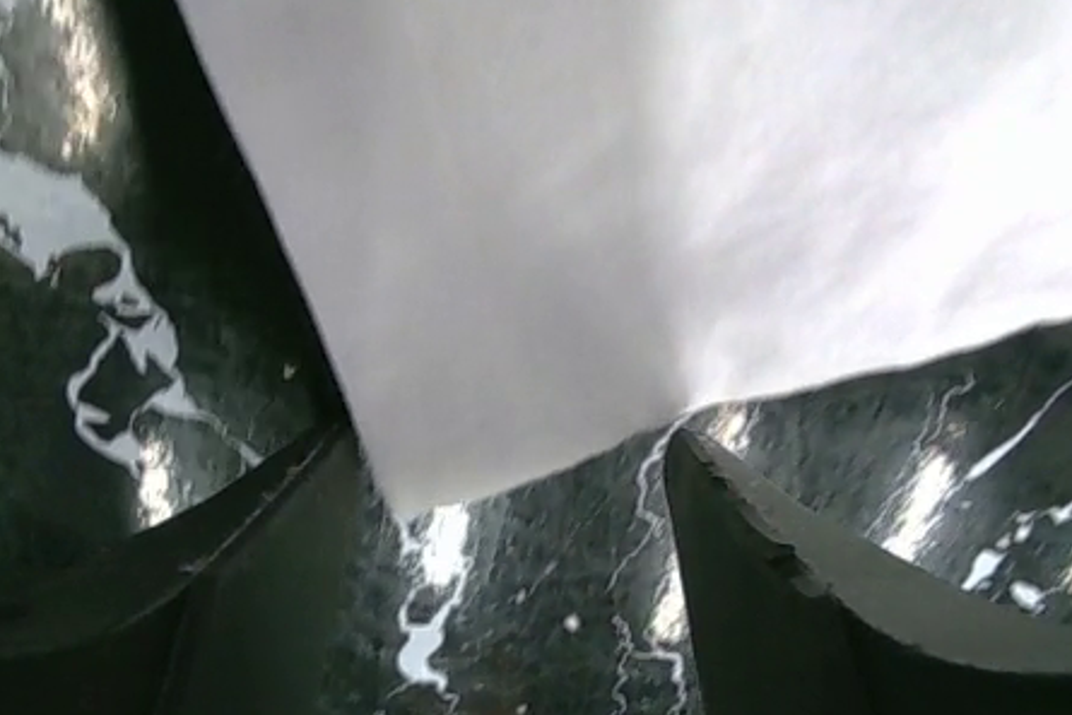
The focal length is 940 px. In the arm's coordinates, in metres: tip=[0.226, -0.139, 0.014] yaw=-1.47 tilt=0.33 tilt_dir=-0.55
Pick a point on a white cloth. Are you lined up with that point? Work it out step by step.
White cloth: at (663, 83)
Where the gripper would land: (499, 428)
Error right in the image ≈ 0.021 m
Error up in the image ≈ 0.058 m
Image right, in the arm's axes = (cos(yaw), sin(yaw)) = (cos(-1.47), sin(-1.47)) = (0.101, -0.995)
Image up, in the arm's axes = (-sin(yaw), cos(yaw)) = (0.995, 0.101)
Move = error right * image right + error up * image up = 0.021 * (0.101, -0.995) + 0.058 * (0.995, 0.101) = (0.060, -0.015) m
Goal = tip + move = (0.226, -0.139) + (0.060, -0.015) = (0.286, -0.154) m
Length of the move = sqrt(0.060^2 + (-0.015)^2) = 0.062 m
Lined up (within 0.02 m)? 0.062 >= 0.02, so no
